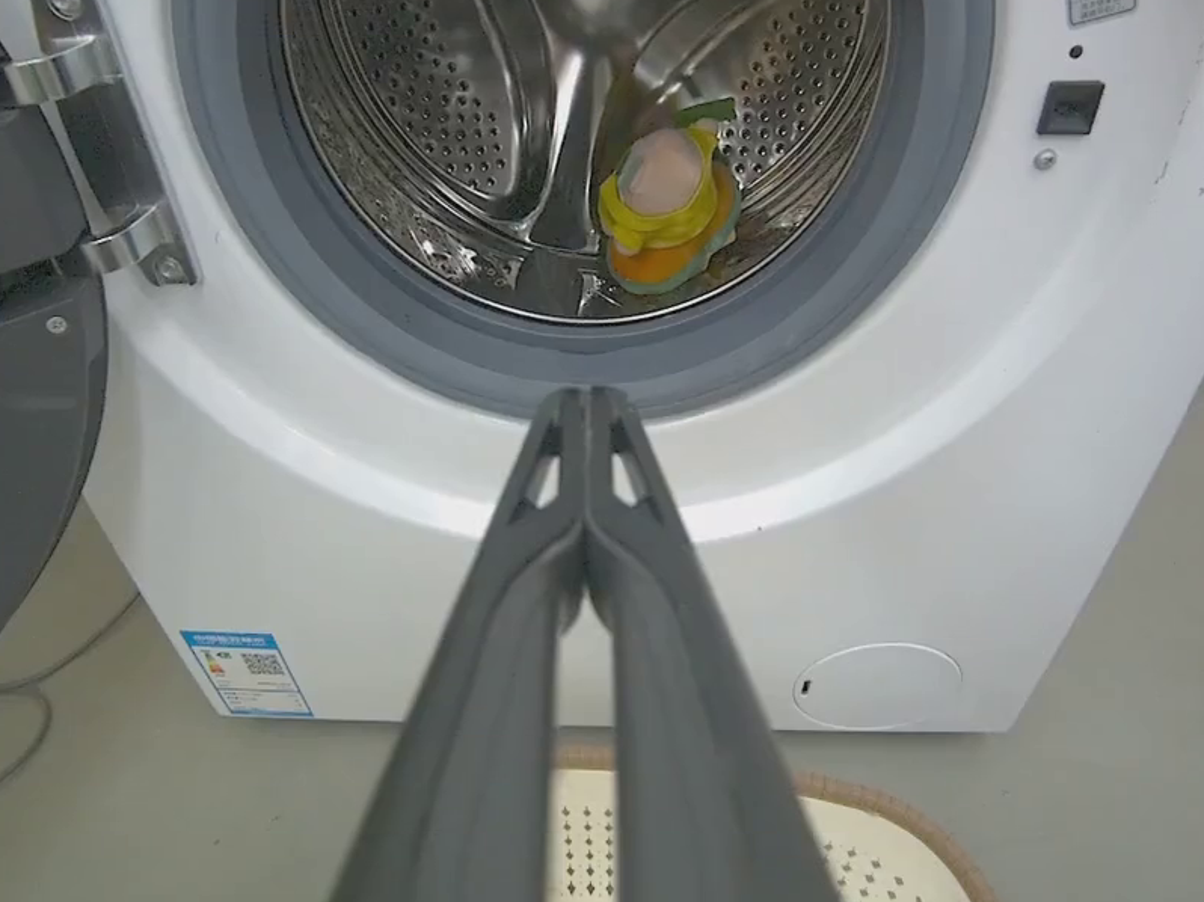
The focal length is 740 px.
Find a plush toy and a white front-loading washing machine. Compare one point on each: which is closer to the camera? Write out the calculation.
Plush toy: pixel (664, 208), depth ~ 62.6 cm
White front-loading washing machine: pixel (148, 122), depth ~ 32.4 cm
Comparison: 32.4 < 62.6
Closer: white front-loading washing machine
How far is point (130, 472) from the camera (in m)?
0.42
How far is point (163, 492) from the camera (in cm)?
43.0
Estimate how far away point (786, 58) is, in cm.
64.8
